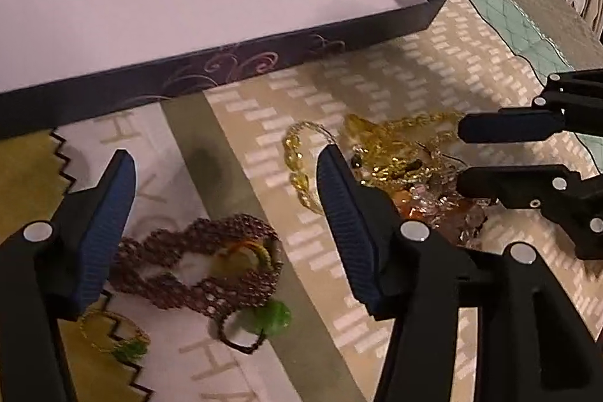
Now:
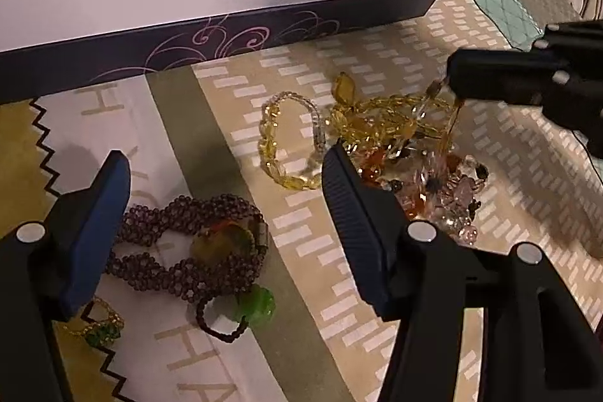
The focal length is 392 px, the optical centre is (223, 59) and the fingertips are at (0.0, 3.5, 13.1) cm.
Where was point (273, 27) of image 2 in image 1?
[281, 51]
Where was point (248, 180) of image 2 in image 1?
[262, 201]
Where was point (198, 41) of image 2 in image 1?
[210, 68]
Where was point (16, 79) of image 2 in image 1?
[36, 112]
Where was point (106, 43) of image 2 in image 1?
[122, 75]
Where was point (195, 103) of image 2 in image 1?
[209, 128]
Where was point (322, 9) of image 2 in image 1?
[329, 32]
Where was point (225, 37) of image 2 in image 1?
[235, 64]
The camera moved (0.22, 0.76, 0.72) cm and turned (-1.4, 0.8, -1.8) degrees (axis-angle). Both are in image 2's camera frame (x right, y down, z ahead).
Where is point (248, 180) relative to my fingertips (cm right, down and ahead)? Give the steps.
In image 1: (262, 201)
Lens distortion: too large to triangulate
Depth by eye: about 15.0 cm
Right of the camera: about 1.0 cm
Down from the camera: about 4.8 cm
Offset = (right, down, depth) - fingertips = (1.0, 4.8, 15.0) - (0.0, 3.5, 13.1) = (1.0, 1.3, 1.9) cm
Between the fingers? no
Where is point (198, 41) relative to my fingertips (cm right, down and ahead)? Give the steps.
In image 1: (210, 68)
Lens distortion: small
With the camera's turn undone = (210, 68) rotated by (1.4, -0.8, 1.8) degrees = (204, 58)
Parallax in y = 58 - 41 = 17 px
Pixels from centre = 58 - 59 = -1 px
Depth = (focal length * move down - pixels from centre * move ahead) / parallax = (392 * 0.76 - (-1) * 0.72) / 17 = (297.92 - (-0.72)) / 17 = 298.64 / 17 = 17.6 cm
Right of the camera = (x - centre x) * depth / focal length = (198 - 223) * 17.6 / 392 = -1.1 cm
Down from the camera = (y - centre y) * depth / focal length = (41 - 59) * 17.6 / 392 = -0.8 cm
Offset = (right, down, depth) - fingertips = (-1.1, -0.8, 17.6) - (0.0, 3.5, 13.1) = (-1.1, -4.3, 4.5) cm
Between the fingers? no
